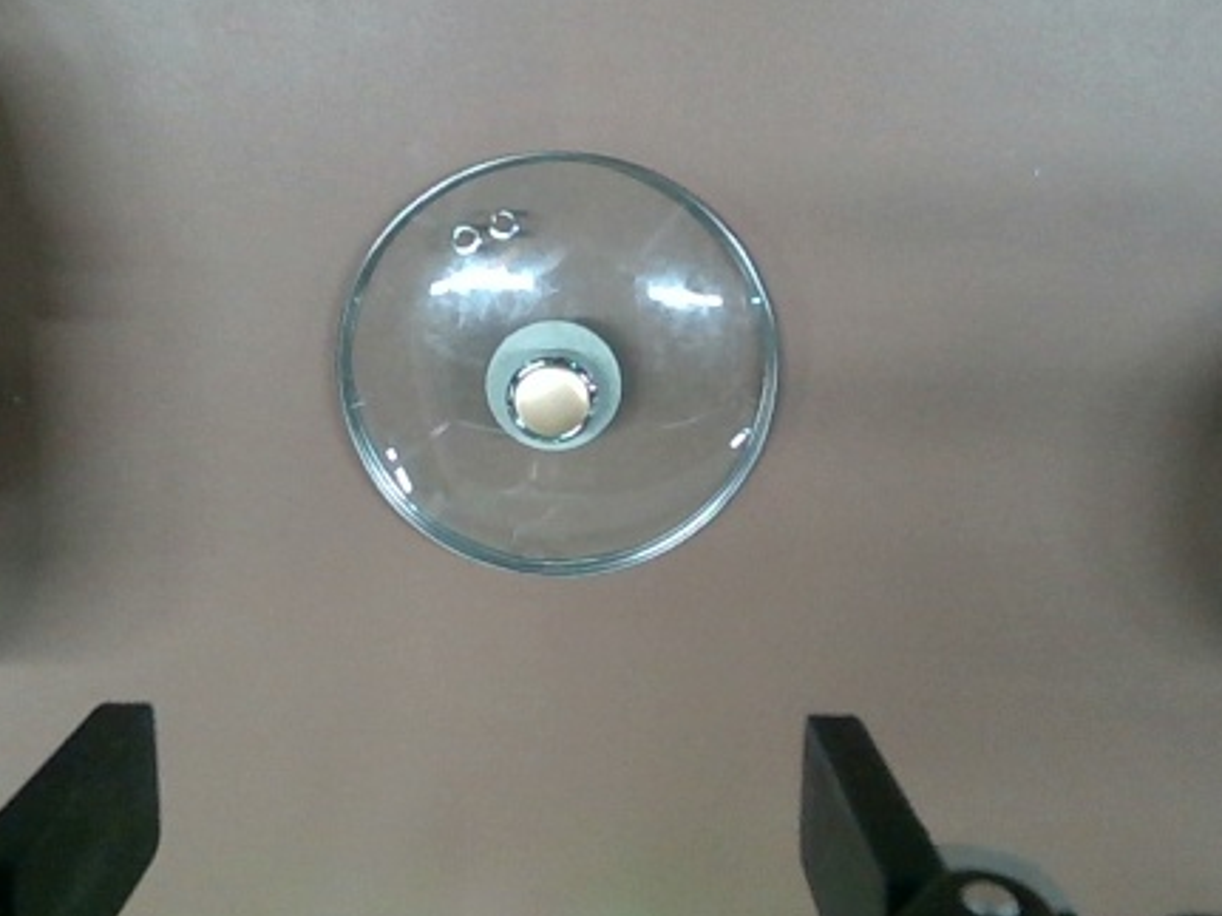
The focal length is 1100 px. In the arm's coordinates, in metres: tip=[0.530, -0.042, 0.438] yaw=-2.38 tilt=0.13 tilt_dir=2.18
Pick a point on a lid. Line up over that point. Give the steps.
Lid: pixel (557, 333)
Going straight down, the gripper lands at: (546, 299)
Error right in the picture: about 0.005 m
Error up in the picture: about -0.013 m
Picture right, in the arm's axes = (cos(yaw), sin(yaw)) = (cos(-2.38), sin(-2.38)) = (-0.724, -0.690)
Picture up, in the arm's axes = (-sin(yaw), cos(yaw)) = (0.690, -0.724)
Move = error right * picture right + error up * picture up = 0.005 * (-0.724, -0.690) + (-0.013) * (0.690, -0.724) = (-0.013, 0.006) m
New position = tip + move = (0.530, -0.042) + (-0.013, 0.006) = (0.517, -0.036) m
Distance to move = sqrt((-0.013)^2 + 0.006^2) = 0.014 m
Already lined up (within 0.02 m)? 0.014 < 0.02, so yes
